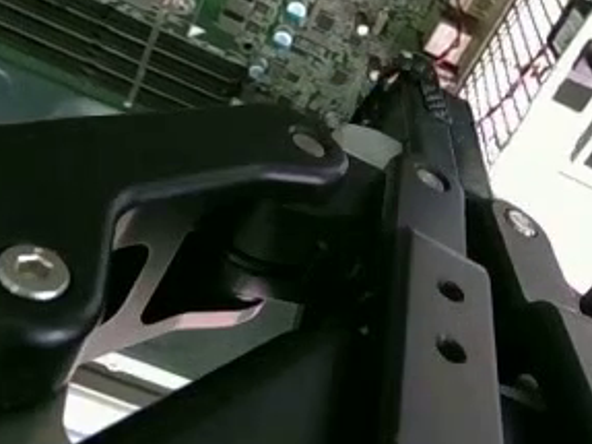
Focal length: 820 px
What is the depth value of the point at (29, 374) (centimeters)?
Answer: 7.5 cm.
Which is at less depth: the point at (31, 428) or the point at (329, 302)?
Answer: Should be the point at (31, 428).
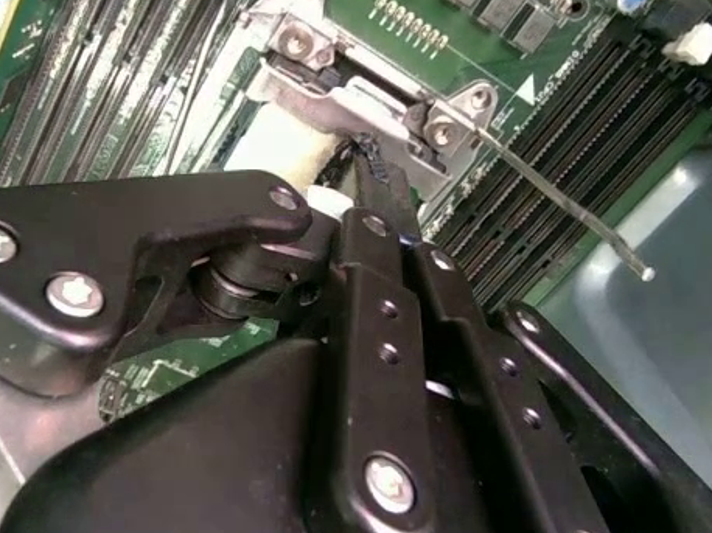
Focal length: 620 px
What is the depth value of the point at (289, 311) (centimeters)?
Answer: 11.9 cm.
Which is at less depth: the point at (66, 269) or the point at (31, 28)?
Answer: Should be the point at (66, 269).
